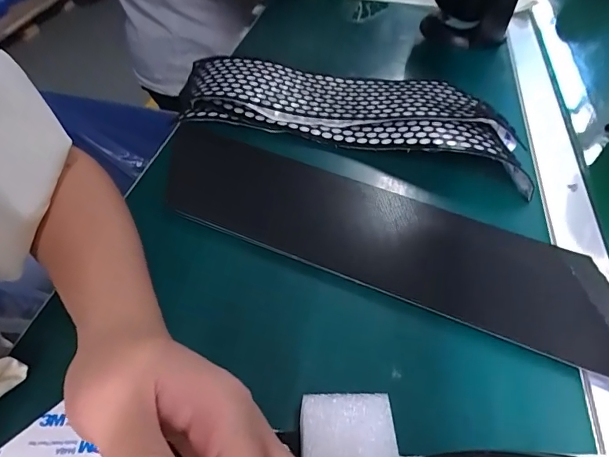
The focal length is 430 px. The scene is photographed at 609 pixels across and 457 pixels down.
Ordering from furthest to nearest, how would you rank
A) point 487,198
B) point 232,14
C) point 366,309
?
point 232,14
point 487,198
point 366,309

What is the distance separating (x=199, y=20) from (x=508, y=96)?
53.6 cm

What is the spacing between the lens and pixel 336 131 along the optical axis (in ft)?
1.362

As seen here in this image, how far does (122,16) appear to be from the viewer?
2.245m

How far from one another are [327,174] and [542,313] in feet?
0.685

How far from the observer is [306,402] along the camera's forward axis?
213 mm

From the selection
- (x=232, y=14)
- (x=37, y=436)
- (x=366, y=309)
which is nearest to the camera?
(x=37, y=436)

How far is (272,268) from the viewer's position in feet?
1.058

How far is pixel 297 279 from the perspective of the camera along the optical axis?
0.319 m

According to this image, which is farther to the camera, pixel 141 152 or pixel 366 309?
pixel 141 152

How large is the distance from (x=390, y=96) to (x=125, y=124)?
0.514 meters

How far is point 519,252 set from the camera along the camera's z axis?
330 millimetres

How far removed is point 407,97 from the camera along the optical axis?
431 millimetres

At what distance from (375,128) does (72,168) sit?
262 millimetres

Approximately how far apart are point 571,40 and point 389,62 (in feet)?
2.371

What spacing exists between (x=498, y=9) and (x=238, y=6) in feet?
1.333

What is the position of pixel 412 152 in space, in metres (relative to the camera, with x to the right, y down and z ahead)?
(0.098, -0.069, 0.384)

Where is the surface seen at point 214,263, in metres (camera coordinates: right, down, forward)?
(-0.072, 0.028, 0.339)

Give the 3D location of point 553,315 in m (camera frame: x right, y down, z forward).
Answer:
(0.196, 0.069, 0.336)

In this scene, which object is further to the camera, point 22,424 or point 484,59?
point 484,59

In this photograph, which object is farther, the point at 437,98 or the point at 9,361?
the point at 437,98

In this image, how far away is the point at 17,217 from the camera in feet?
0.734

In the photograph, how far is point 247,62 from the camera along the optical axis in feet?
1.498
